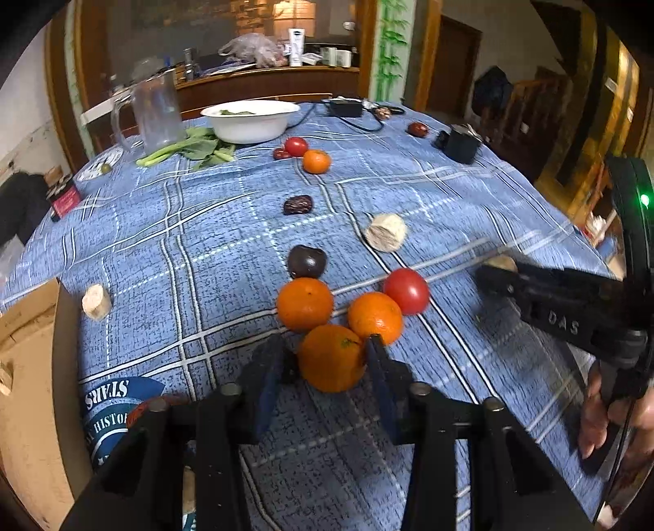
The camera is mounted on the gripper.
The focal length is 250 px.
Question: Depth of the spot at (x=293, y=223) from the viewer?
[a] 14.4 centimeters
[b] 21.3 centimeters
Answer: [b] 21.3 centimeters

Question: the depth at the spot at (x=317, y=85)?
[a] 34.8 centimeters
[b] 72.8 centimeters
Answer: [b] 72.8 centimeters

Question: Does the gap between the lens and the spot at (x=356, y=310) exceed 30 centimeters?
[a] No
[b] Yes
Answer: [a] No

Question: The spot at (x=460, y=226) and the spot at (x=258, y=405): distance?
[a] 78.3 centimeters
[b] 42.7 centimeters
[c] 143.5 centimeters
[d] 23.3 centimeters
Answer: [d] 23.3 centimeters

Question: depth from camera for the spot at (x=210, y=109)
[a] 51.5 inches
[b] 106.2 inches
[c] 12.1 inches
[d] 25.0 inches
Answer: [c] 12.1 inches

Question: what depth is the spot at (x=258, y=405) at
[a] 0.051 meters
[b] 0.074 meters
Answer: [b] 0.074 meters

